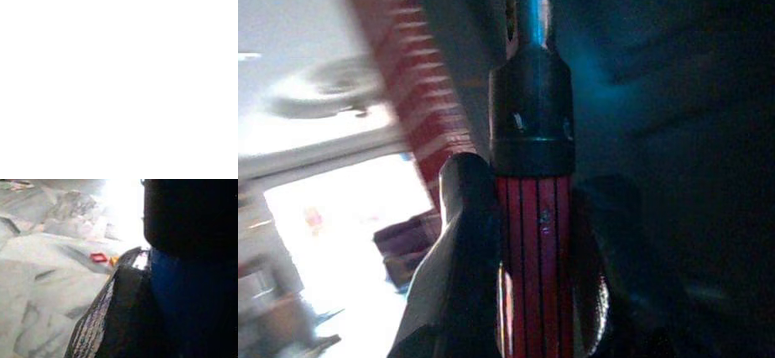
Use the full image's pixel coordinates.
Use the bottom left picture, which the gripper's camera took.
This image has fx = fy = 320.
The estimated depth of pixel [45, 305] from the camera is 122.2 centimetres.
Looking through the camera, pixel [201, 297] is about 6.3 centimetres away.
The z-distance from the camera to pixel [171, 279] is 6.3 centimetres.
